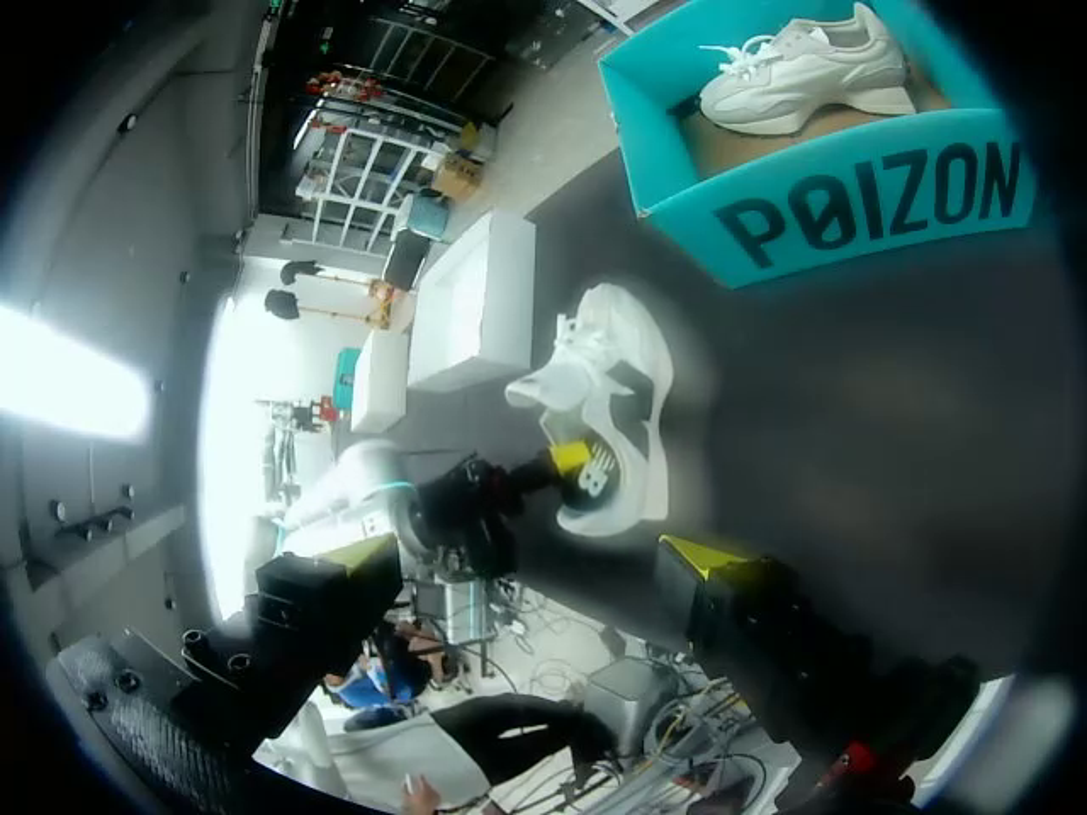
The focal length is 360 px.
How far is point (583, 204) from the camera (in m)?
0.52
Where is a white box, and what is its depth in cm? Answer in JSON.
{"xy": [379, 398], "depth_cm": 115.7}
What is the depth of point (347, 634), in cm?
7.2
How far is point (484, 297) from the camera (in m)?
0.55
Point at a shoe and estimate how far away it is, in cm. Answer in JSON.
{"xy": [602, 389], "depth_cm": 36.1}
